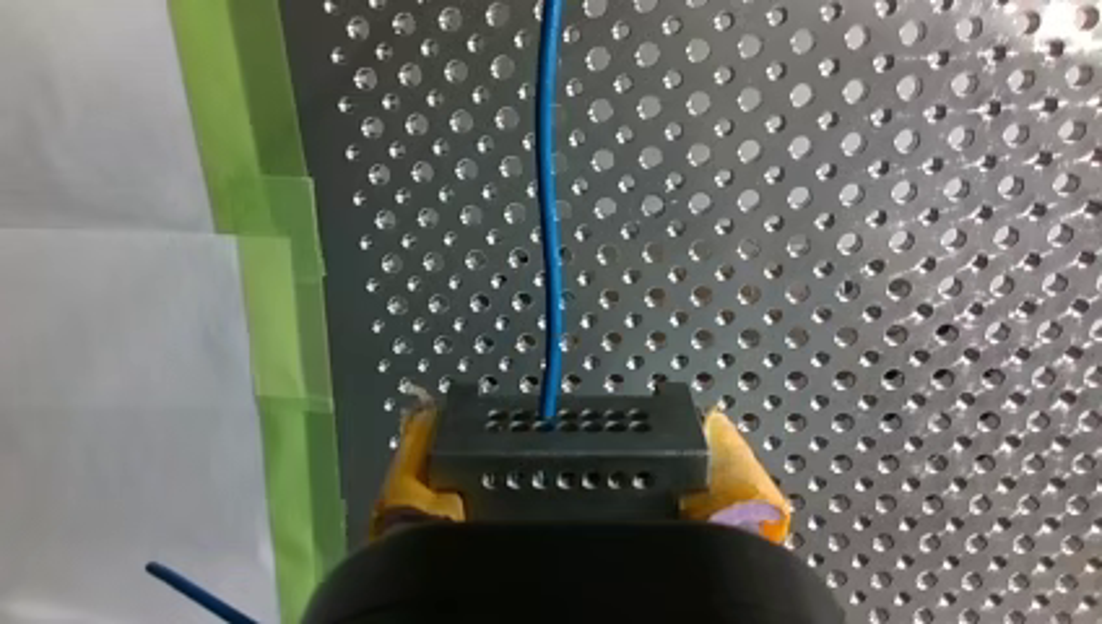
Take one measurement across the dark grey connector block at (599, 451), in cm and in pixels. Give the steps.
Real size ≈ 4.1 cm
Edge pixels: (432, 451), (705, 451)
Size in pixels = 705 − 432 = 273 px
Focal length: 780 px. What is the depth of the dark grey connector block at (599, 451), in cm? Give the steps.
Distance = focal length × real size / size in pixels = 780 × 4.1 / 273 = 11.7 cm
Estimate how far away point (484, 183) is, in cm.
34.1
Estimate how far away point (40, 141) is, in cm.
37.1
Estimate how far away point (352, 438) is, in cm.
39.1
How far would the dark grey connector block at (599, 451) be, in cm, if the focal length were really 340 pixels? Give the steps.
Distance = focal length × real size / size in pixels = 340 × 4.1 / 273 = 5.1 cm
